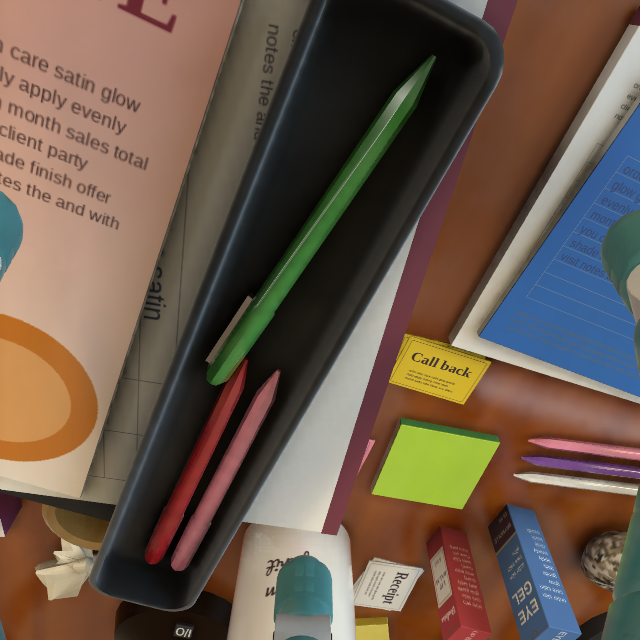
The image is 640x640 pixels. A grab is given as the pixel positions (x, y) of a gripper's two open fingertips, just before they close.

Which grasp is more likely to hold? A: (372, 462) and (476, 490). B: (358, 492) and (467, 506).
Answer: A

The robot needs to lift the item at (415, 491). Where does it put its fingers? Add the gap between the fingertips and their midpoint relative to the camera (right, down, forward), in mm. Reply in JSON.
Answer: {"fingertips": [[374, 453], [486, 473]], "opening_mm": 90, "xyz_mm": [85, 110, 418]}

